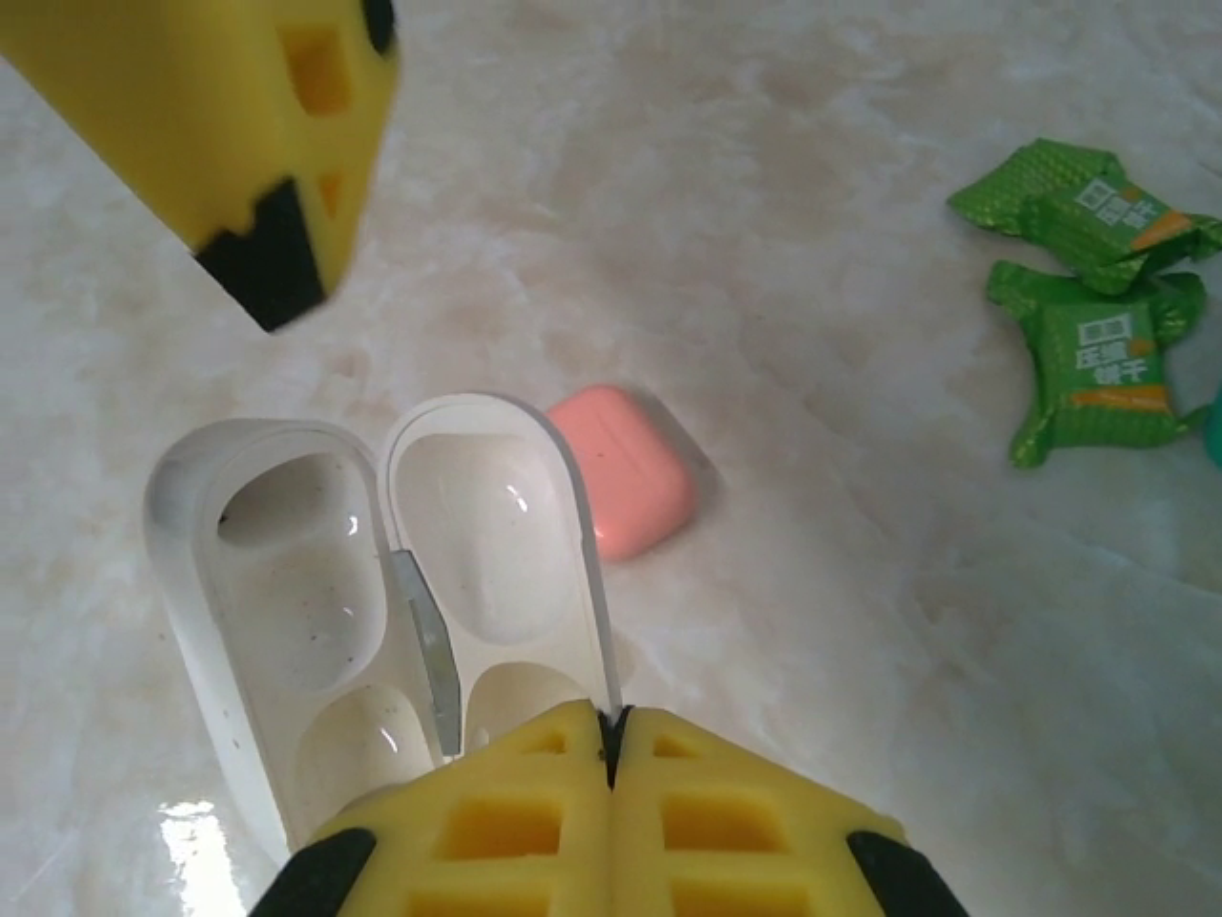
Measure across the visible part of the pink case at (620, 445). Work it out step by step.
Physical size: about 5.7 cm
Edges: (598, 386), (656, 542)
Apparent size = sqrt((656 - 598)^2 + (542 - 386)^2) = 166 px
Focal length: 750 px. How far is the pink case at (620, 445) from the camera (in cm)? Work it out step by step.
Distance = focal length * physical size / apparent size = 750 * 5.7 / 166 = 25.8 cm
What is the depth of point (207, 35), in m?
0.080
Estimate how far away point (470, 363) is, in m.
0.292
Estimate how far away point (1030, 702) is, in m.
0.213
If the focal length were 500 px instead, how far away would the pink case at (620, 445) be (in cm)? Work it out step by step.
Distance = focal length * physical size / apparent size = 500 * 5.7 / 166 = 17.2 cm
